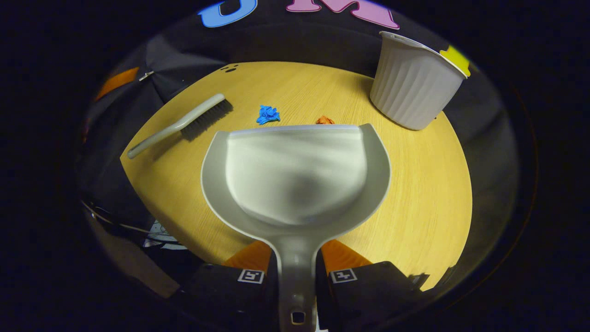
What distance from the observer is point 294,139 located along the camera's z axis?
188mm

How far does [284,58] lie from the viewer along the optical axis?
19.45 inches

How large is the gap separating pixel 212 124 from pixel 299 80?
0.30 meters

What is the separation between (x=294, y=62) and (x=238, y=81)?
28.0 cm

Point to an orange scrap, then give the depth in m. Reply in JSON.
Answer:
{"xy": [325, 121], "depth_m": 0.263}

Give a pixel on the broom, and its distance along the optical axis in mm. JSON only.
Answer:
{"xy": [184, 124], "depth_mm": 237}

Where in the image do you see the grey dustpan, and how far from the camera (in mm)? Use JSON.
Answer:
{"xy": [295, 180], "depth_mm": 178}

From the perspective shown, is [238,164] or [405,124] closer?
[238,164]

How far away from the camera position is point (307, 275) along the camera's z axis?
77mm

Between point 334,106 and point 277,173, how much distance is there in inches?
9.87

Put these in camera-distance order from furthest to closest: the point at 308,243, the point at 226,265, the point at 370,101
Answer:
the point at 370,101 → the point at 308,243 → the point at 226,265

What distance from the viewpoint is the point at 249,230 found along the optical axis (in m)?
0.12

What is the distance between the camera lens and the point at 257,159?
189mm

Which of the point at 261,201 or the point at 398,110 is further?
the point at 398,110

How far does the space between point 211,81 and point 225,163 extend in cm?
56.8

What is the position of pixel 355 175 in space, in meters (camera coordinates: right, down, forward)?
(0.072, 0.009, 0.167)

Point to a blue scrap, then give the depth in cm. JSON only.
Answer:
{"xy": [268, 114], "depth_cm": 27.3}

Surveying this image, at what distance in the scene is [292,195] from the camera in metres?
0.17

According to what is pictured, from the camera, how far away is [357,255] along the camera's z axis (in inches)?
3.42

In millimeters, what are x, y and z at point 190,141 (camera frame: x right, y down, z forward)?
(-250, -75, 278)

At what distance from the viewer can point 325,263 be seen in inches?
3.23
